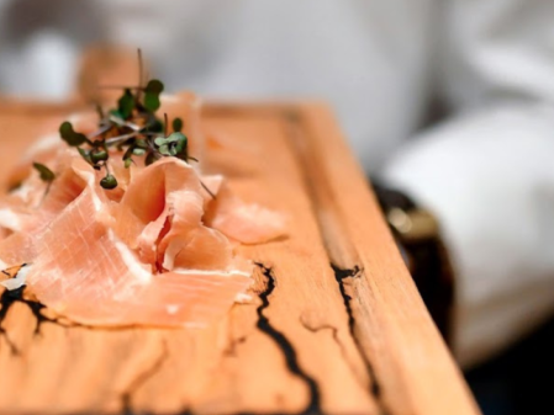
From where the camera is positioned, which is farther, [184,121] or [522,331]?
[522,331]

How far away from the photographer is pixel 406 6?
99cm

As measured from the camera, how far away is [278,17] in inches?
38.6

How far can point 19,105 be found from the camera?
0.86 meters

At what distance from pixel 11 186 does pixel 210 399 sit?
27 cm

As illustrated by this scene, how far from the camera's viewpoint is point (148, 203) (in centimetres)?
62

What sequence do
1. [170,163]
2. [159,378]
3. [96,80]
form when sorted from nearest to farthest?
[159,378], [170,163], [96,80]

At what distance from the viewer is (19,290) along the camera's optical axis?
1.93ft

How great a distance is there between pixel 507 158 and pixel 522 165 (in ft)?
0.05

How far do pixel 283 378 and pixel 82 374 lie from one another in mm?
99

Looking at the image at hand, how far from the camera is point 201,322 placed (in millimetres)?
570

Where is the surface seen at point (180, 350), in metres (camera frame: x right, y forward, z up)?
(-0.05, 0.55, -0.07)

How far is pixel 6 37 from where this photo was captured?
0.99m

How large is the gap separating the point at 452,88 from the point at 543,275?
0.71 feet

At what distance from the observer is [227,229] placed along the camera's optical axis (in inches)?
25.9

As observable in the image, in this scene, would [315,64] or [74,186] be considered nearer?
[74,186]

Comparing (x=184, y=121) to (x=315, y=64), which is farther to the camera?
(x=315, y=64)

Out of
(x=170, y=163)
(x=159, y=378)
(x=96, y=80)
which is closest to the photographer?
(x=159, y=378)

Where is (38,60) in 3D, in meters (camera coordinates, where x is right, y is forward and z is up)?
(-0.23, 0.99, 0.14)

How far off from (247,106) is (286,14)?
5.6 inches

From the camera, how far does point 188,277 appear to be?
59cm

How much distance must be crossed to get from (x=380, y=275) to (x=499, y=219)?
0.28m

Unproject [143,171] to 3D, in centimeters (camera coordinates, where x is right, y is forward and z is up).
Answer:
(-8, 61, 2)
